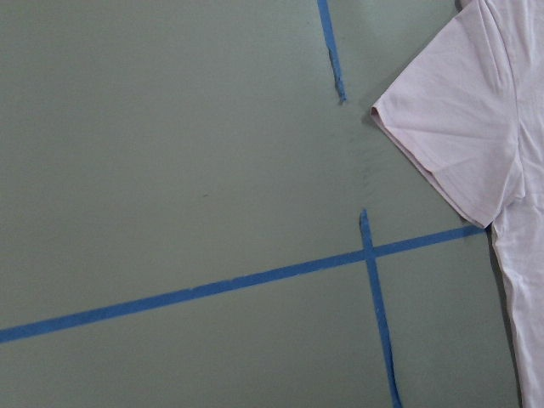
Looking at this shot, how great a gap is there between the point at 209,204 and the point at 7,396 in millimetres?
216

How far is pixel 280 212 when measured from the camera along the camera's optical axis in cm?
36.2

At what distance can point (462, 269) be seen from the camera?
0.398 metres

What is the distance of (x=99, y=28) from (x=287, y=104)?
17.6cm

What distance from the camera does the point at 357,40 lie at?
39.4 centimetres

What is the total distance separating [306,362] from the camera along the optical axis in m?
0.356

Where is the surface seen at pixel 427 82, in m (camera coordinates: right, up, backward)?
(0.159, 0.127, -0.407)

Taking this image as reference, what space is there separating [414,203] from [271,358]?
0.662 feet

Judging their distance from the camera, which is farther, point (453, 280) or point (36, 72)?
point (453, 280)

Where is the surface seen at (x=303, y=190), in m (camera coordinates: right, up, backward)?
(0.029, 0.014, -0.368)

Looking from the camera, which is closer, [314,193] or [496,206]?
[314,193]

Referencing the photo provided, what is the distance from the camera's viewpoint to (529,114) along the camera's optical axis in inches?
17.05

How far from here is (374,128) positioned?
1.279 feet

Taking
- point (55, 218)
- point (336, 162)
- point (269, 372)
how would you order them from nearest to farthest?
point (55, 218) → point (269, 372) → point (336, 162)

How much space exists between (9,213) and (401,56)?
38.6 cm

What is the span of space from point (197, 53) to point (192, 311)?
0.229 metres

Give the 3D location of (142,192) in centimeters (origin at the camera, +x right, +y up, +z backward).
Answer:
(-11.1, 1.2, -33.6)

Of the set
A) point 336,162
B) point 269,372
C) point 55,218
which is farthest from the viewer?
point 336,162

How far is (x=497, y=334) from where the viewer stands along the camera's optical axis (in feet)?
1.317

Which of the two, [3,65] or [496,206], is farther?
[496,206]

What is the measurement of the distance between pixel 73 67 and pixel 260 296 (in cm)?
25.2

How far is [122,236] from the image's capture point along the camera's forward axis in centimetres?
33.0

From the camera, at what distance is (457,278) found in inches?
15.60
